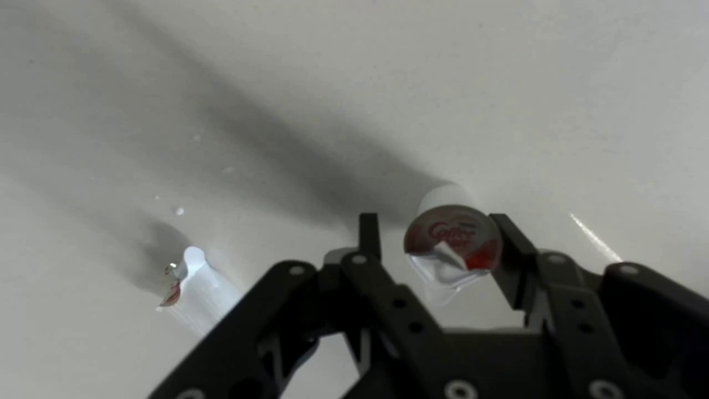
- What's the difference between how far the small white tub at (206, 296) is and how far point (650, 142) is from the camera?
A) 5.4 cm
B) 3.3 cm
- B)
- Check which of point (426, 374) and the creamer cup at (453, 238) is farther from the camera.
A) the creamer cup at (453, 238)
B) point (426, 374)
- A)
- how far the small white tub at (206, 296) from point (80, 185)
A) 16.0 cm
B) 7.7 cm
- B)
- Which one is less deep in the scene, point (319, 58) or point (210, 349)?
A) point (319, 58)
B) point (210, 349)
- B)
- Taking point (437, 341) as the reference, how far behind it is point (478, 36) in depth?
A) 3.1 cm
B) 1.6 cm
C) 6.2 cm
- C)
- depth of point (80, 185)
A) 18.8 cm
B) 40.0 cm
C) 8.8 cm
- A)
